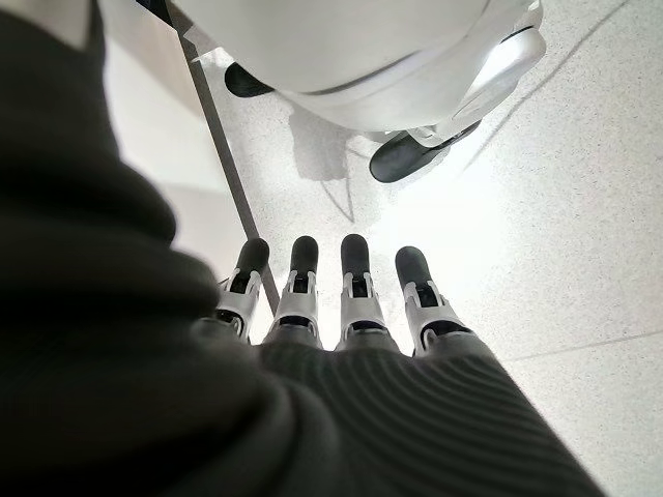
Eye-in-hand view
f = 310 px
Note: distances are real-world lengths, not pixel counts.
The point at (479, 302) from the point at (235, 155), distance? approximately 52.0 centimeters
In this picture, how far from the camera is the point at (569, 253)? approximately 49.4 centimeters
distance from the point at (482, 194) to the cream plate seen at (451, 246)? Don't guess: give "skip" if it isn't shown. skip
